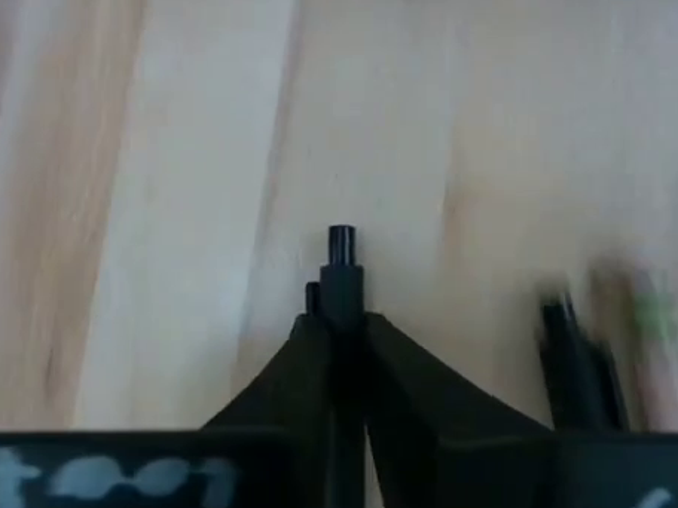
Q: Could you estimate how far the spot at pixel <344, 49> is from the camera, in cm? Number only.
A: 10.0
Q: Could you estimate how far the spot at pixel <574, 294> is from the camera, in cm? Number only.
A: 9.0
Q: Could you estimate how far the spot at pixel <98, 140> is from the camera, in cm? Number only.
A: 10.9
Q: Could you estimate how far the spot at pixel <43, 355> is from the camera, in cm? Number only.
A: 10.9
Q: Could you estimate how far the spot at pixel <152, 232> is from the camera, in cm? Number only.
A: 10.6
